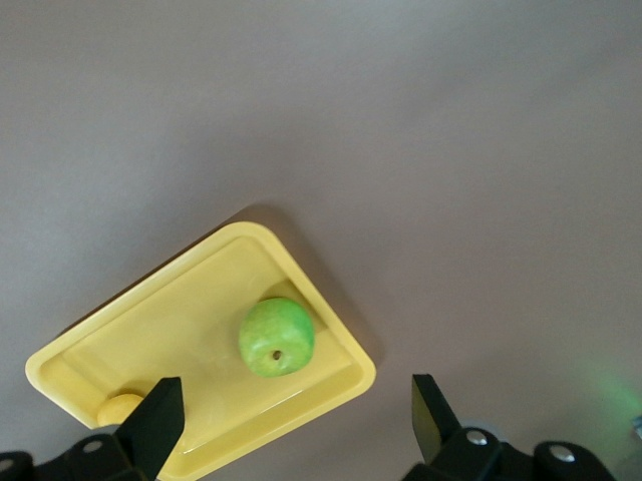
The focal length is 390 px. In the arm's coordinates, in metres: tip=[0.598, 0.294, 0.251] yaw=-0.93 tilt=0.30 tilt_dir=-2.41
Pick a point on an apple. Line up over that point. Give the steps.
Apple: pixel (277, 336)
Going straight down, the gripper lands at: (302, 199)
Gap right in the picture ~ -0.029 m
Gap up in the picture ~ -0.122 m
Picture right, in the arm's axes = (cos(yaw), sin(yaw)) = (cos(-0.93), sin(-0.93)) = (0.598, -0.802)
Picture up, in the arm's axes = (-sin(yaw), cos(yaw)) = (0.802, 0.598)
Move = gap right * picture right + gap up * picture up = -0.029 * (0.598, -0.802) + (-0.122) * (0.802, 0.598) = (-0.115, -0.050) m
New position = tip + move = (0.598, 0.294) + (-0.115, -0.050) = (0.483, 0.244) m
Distance to move = sqrt((-0.115)**2 + (-0.050)**2) = 0.125 m
Already lined up (within 0.02 m)? 0.125 >= 0.02, so no
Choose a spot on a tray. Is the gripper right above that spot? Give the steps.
Tray: pixel (336, 330)
Going straight down, the gripper lands at: (302, 199)
Gap right in the picture ~ 0.034 m
Gap up in the picture ~ -0.145 m
Picture right, in the arm's axes = (cos(yaw), sin(yaw)) = (cos(-0.93), sin(-0.93)) = (0.598, -0.802)
Picture up, in the arm's axes = (-sin(yaw), cos(yaw)) = (0.802, 0.598)
Move = gap right * picture right + gap up * picture up = 0.034 * (0.598, -0.802) + (-0.145) * (0.802, 0.598) = (-0.096, -0.114) m
New position = tip + move = (0.598, 0.294) + (-0.096, -0.114) = (0.502, 0.180) m
Distance to move = sqrt((-0.096)**2 + (-0.114)**2) = 0.149 m
Lined up (within 0.02 m)? 0.149 >= 0.02, so no
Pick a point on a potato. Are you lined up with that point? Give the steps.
Potato: pixel (121, 408)
Going straight down, the gripper lands at: (302, 199)
Gap right in the picture ~ -0.224 m
Gap up in the picture ~ -0.247 m
Picture right, in the arm's axes = (cos(yaw), sin(yaw)) = (cos(-0.93), sin(-0.93)) = (0.598, -0.802)
Picture up, in the arm's axes = (-sin(yaw), cos(yaw)) = (0.802, 0.598)
Move = gap right * picture right + gap up * picture up = -0.224 * (0.598, -0.802) + (-0.247) * (0.802, 0.598) = (-0.332, 0.032) m
New position = tip + move = (0.598, 0.294) + (-0.332, 0.032) = (0.266, 0.326) m
Distance to move = sqrt((-0.332)**2 + 0.032**2) = 0.334 m
Lined up (within 0.02 m)? 0.334 >= 0.02, so no
